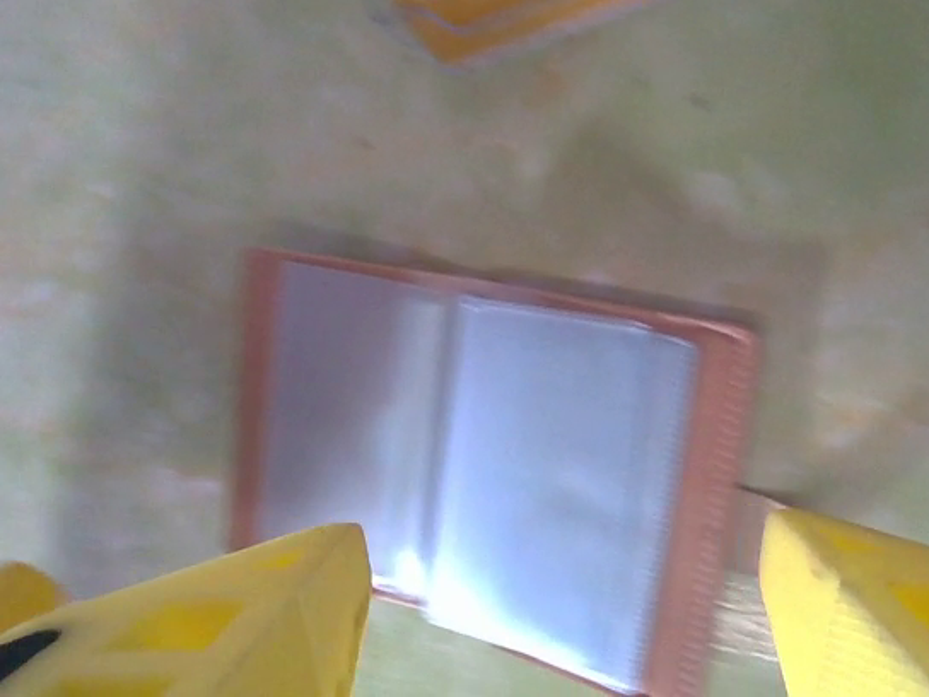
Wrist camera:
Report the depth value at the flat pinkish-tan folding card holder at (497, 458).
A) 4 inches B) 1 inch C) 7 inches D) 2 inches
C
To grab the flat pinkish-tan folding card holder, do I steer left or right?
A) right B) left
B
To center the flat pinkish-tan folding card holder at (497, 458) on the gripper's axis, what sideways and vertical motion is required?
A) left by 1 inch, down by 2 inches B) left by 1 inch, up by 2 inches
A
